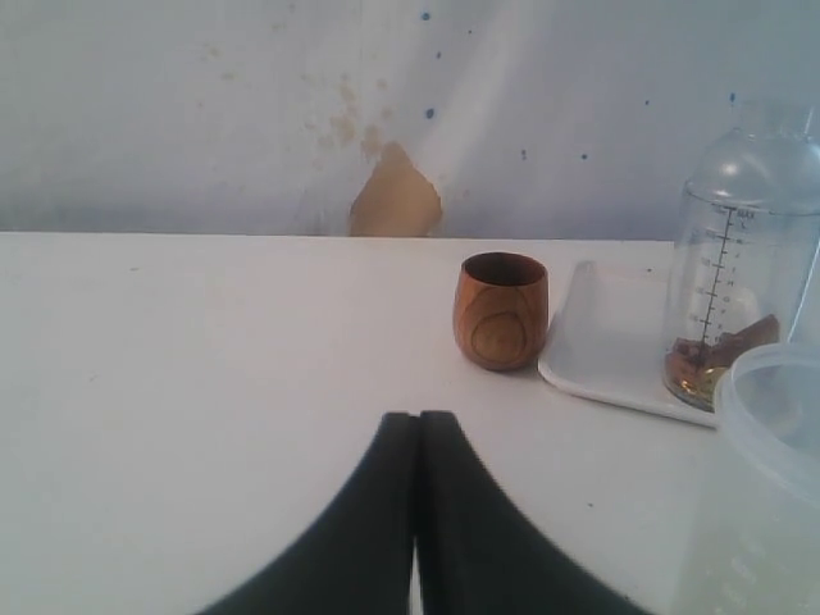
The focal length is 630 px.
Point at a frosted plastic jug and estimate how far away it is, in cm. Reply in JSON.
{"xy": [769, 475], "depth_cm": 20.0}
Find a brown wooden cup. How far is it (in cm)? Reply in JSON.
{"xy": [500, 311], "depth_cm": 39.9}
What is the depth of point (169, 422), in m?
0.367
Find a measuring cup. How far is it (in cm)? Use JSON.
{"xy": [737, 274], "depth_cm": 34.6}
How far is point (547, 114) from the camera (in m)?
0.601
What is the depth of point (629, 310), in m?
0.504
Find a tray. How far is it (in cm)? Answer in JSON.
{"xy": [602, 347], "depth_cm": 44.9}
